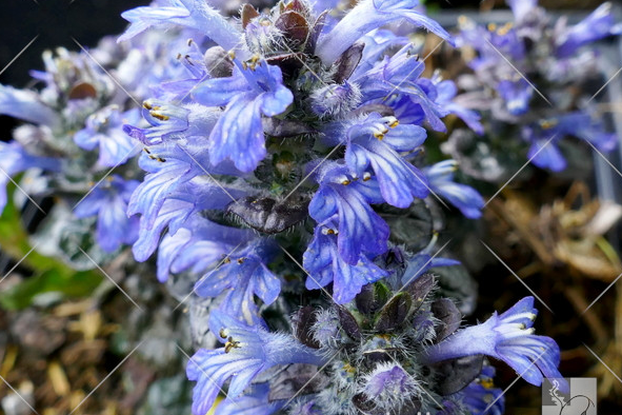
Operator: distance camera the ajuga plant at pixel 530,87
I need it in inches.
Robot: It's about 7.9 inches away.
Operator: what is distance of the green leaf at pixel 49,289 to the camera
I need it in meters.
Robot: It's roughly 0.207 meters from the lens.
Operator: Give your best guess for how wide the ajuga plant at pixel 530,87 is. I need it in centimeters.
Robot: Approximately 3.8 centimeters.
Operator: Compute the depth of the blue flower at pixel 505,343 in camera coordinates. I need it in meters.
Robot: About 0.147 meters from the camera.
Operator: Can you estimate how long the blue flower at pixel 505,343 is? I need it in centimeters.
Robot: Roughly 1.9 centimeters.
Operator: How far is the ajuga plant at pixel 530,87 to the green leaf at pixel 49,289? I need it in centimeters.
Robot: The distance is about 10.6 centimeters.
